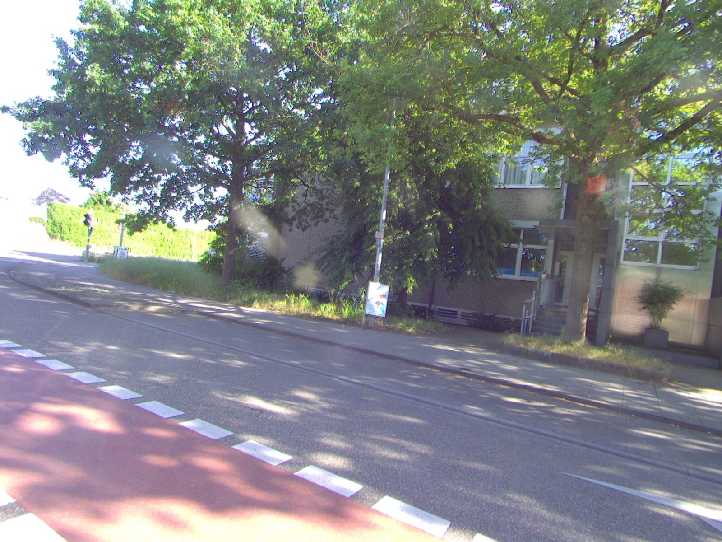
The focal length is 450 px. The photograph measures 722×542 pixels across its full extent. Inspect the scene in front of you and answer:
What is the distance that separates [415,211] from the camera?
14.0 m

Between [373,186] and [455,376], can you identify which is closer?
[455,376]

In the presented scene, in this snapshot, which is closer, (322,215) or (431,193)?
(431,193)

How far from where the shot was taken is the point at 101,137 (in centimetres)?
1502

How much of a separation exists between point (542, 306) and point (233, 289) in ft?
37.1

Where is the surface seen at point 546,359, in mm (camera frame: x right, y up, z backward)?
(4108, -1888, -9852)

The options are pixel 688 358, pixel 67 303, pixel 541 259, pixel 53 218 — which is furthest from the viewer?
pixel 53 218

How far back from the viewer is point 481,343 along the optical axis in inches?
473

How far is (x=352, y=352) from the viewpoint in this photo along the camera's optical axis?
910cm

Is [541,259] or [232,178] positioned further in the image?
[541,259]

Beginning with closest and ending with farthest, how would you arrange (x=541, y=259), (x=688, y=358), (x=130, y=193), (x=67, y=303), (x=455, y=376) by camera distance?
1. (x=455, y=376)
2. (x=67, y=303)
3. (x=688, y=358)
4. (x=130, y=193)
5. (x=541, y=259)

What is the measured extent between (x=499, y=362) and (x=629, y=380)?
2504 mm

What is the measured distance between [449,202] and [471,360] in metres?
8.55

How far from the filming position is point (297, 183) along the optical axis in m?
21.0

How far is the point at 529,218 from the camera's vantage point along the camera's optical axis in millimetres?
18781

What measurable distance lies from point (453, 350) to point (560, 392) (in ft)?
10.1

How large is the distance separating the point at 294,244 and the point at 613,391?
1951cm

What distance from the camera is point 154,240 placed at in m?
72.9

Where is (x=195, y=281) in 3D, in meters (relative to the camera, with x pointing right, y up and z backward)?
(-5.92, -0.38, -15.91)

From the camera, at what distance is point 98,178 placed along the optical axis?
17.4 metres

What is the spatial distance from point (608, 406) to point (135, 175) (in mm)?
17992

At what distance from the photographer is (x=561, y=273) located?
61.0ft

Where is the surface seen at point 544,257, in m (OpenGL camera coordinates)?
(8.90, 0.61, -21.65)
